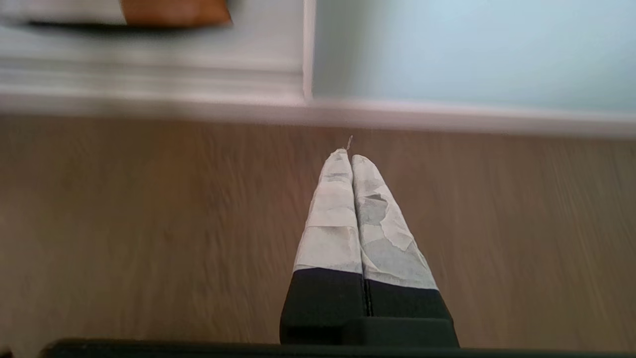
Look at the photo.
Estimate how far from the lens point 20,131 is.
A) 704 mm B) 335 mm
A)

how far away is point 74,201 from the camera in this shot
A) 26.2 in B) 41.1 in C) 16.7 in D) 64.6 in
A)

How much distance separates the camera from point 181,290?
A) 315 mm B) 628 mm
B)

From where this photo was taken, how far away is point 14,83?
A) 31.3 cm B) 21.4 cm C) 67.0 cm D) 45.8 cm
C)

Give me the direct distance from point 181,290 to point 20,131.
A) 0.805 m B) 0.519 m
B)

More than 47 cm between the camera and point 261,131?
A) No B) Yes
B)

